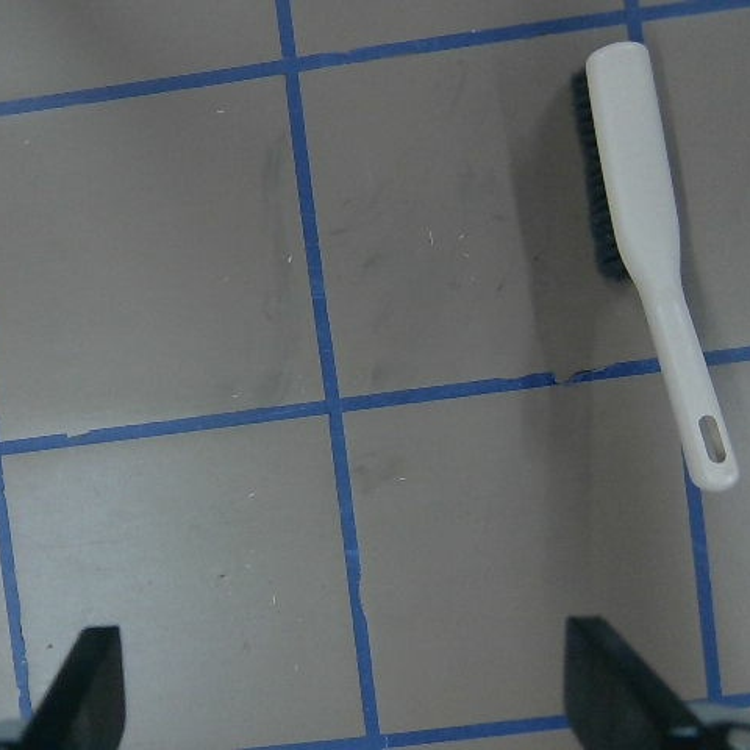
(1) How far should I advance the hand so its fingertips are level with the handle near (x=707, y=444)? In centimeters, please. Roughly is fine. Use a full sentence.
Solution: The handle near (x=707, y=444) lies ahead of the gripper tips, along the gripper axis, by 26 centimeters.
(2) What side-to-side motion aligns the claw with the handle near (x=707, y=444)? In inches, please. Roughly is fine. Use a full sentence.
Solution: The lateral offset of the handle near (x=707, y=444) from the gripper fingertips is 9 inches to the right.
